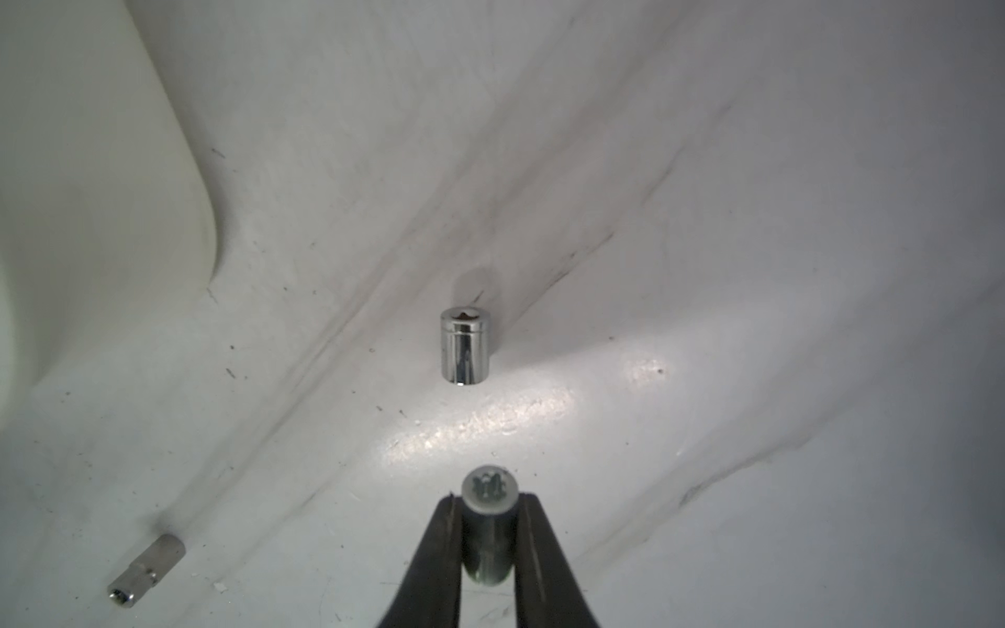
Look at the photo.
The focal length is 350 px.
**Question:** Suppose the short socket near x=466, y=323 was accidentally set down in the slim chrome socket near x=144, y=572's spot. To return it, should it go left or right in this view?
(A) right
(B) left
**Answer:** A

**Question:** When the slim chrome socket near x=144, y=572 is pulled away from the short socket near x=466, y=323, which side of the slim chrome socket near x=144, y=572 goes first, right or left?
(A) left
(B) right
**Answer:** A

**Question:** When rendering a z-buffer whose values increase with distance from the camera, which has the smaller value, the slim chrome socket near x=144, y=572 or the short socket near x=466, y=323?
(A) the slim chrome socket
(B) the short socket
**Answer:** B

